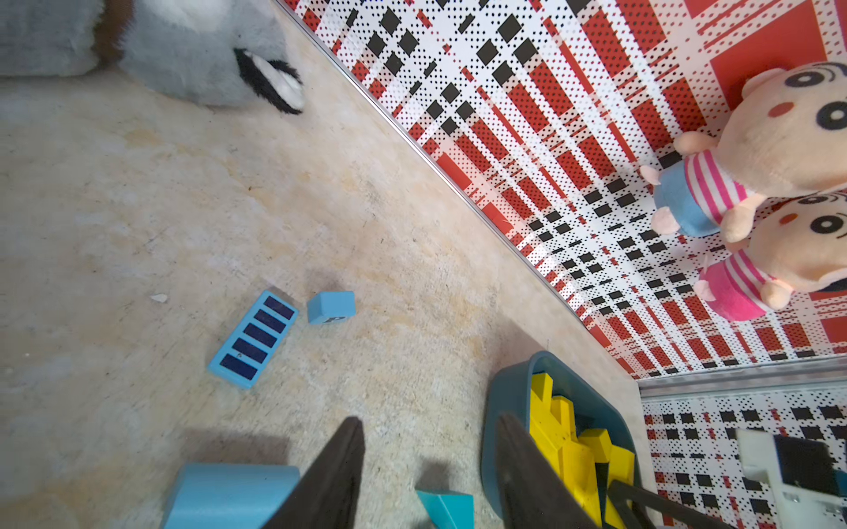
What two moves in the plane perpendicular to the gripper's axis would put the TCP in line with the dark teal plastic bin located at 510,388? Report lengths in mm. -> Move 88 millimetres right and 170 millimetres down.
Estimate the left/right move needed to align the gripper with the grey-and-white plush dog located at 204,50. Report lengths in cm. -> I'd say 14.4 centimetres left.
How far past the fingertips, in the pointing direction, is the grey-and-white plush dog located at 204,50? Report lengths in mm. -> Looks like 166 millimetres.
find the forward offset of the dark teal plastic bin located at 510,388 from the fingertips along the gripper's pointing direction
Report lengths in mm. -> Around 165 millimetres forward.
